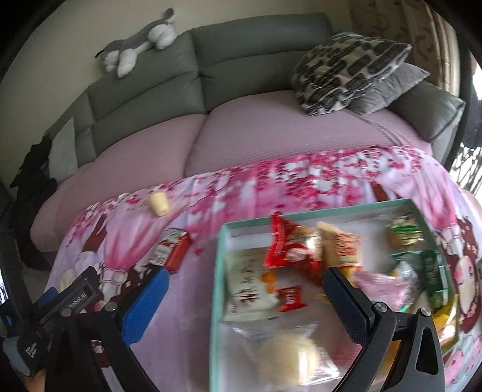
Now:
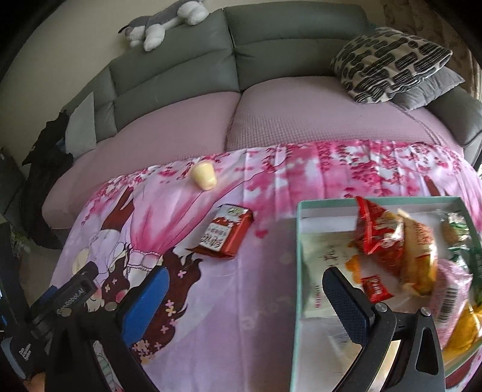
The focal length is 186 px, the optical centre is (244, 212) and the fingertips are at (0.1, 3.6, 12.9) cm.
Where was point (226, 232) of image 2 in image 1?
[168, 251]
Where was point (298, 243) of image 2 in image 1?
[218, 260]
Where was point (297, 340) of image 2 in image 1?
[214, 341]
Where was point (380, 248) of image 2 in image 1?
[289, 262]
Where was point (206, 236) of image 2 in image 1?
[155, 255]
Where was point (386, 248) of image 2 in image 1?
[296, 261]
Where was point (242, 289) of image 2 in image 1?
[182, 298]
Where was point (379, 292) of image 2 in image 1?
[292, 302]
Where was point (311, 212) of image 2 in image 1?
[239, 231]
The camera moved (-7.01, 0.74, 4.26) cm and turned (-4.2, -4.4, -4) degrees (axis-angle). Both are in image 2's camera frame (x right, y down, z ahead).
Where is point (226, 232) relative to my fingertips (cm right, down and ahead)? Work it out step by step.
Match in image 1: (168, 251)
Lens distortion: too large to triangulate
Depth ≈ 21.0 cm
Right of the camera = (x - centre x) · depth / focal length = (226 - 244) · 21.0 / 186 = -2.0 cm
Down from the camera = (y - centre y) · depth / focal length = (232 - 212) · 21.0 / 186 = 2.3 cm
From the fingertips = (right, down, depth) - fingertips = (-2.0, 2.3, 21.0) - (0.1, 3.6, 12.9) = (-2.1, -1.3, 8.1) cm
Between the fingers? no
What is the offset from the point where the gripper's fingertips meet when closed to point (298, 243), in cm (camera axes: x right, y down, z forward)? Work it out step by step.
Match in image 1: (218, 260)
Lens distortion: small
With the camera's turn undone = (218, 260) rotated by (4.2, 4.4, 4) degrees = (230, 244)
Disparity in x = 230 - 298 = -68 px
Pixels from centre = 230 - 244 = -14 px
Depth = (focal length · move right - pixels from centre · move ahead) / disparity = (186 · (-7.01) - (-14) · 4.26) / (-68) = (-1303.86 - (-59.64)) / (-68) = -1244.22 / (-68) = 18.3 cm
Right of the camera ≈ 5.5 cm
Down from the camera ≈ 3.1 cm
From the fingertips = (right, down, depth) - fingertips = (5.5, 3.1, 18.3) - (0.1, 3.6, 12.9) = (5.4, -0.5, 5.4) cm
Between the fingers? no
